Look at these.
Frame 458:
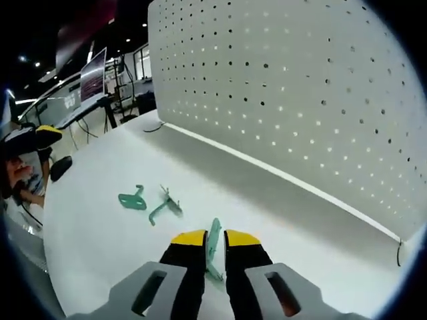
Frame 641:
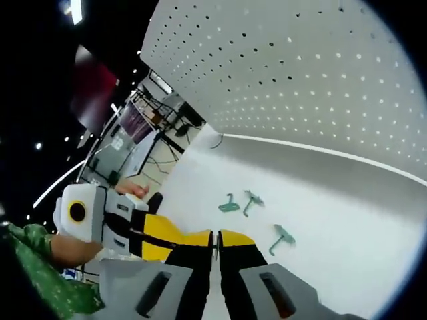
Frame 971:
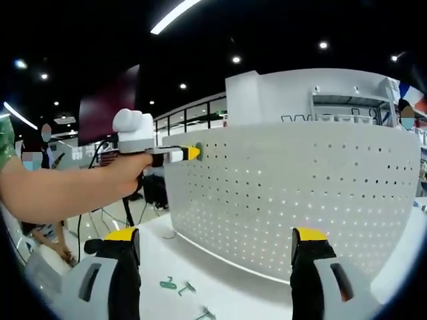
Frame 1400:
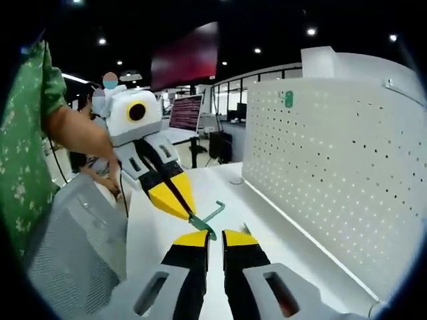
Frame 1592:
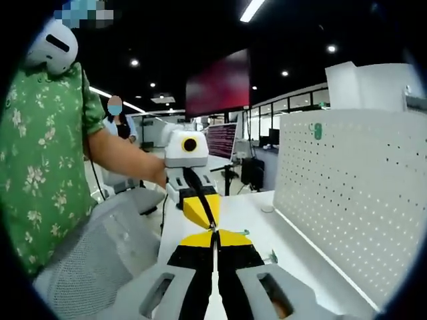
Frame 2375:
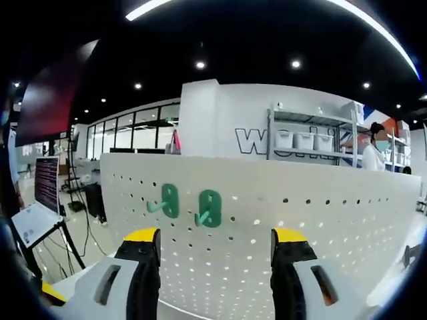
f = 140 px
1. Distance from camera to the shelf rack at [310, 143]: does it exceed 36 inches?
yes
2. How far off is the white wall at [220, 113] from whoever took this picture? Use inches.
approx. 102.0 inches
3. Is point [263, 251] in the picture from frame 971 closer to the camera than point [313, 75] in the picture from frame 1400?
yes
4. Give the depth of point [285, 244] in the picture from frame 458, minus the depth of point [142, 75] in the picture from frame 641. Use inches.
-164.5 inches
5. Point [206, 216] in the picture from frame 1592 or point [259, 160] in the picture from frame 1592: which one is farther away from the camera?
point [259, 160] in the picture from frame 1592
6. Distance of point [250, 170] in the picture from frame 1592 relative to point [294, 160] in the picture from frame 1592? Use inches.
approx. 87.5 inches
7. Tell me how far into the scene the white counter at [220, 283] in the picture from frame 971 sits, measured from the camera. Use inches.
approx. 10.4 inches
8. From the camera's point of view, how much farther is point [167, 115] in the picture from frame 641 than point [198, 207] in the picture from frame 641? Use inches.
approx. 159.3 inches
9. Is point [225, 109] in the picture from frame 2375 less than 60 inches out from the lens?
no
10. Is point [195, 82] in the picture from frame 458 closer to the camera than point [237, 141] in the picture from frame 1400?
yes
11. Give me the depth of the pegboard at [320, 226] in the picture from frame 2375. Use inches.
approx. 4.5 inches
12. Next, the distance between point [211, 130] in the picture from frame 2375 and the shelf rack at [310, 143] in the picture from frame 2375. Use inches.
approx. 64.5 inches
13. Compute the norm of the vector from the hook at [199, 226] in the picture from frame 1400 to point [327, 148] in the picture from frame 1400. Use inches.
approx. 11.0 inches
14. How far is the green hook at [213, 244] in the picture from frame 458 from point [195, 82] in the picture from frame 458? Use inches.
approx. 9.6 inches
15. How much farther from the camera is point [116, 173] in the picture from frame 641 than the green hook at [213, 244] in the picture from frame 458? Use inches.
184.0 inches
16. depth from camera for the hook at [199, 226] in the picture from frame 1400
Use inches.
approx. 5.2 inches
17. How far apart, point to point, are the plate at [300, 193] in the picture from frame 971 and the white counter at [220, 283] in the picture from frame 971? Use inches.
approx. 11.4 inches
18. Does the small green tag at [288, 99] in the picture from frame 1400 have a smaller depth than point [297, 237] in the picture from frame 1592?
yes
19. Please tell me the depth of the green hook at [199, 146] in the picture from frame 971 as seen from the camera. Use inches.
approx. 13.6 inches
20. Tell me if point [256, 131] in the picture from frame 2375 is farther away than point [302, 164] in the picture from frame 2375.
yes
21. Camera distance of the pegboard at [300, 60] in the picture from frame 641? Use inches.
approx. 4.2 inches
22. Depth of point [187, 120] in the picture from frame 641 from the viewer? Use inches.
approx. 142.2 inches
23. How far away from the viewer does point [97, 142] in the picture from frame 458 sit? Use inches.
approx. 12.9 inches
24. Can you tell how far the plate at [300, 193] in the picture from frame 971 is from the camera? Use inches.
approx. 8.2 inches
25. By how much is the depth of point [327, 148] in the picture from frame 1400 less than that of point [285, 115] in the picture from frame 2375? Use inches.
66.3 inches
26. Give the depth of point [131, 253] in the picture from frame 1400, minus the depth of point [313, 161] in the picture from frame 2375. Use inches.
-75.7 inches
